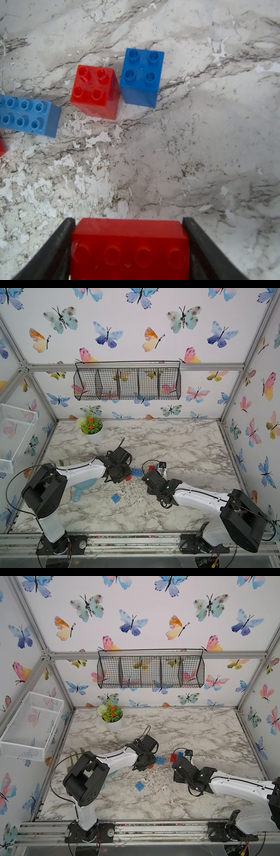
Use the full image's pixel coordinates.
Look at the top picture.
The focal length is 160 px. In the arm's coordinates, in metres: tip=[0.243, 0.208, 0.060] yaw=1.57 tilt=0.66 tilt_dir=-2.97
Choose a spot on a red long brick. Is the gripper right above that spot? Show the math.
Red long brick: pixel (130, 245)
Spot straight below the gripper: (125, 229)
Error right in the picture ≈ 0.005 m
Error up in the picture ≈ 0.004 m
Picture right, in the arm's axes = (cos(yaw), sin(yaw)) = (cos(1.57), sin(1.57)) = (0.001, 1.000)
Picture up, in the arm's axes = (-sin(yaw), cos(yaw)) = (-1.000, 0.001)
Move = error right · picture right + error up · picture up = 0.005 · (0.001, 1.000) + 0.004 · (-1.000, 0.001) = (-0.004, 0.005) m
Target = tip + move = (0.243, 0.208) + (-0.004, 0.005) = (0.239, 0.213) m
Length of the move = √((-0.004)² + 0.005²) = 0.006 m
Lined up (within 0.02 m)? 0.006 < 0.02, so yes
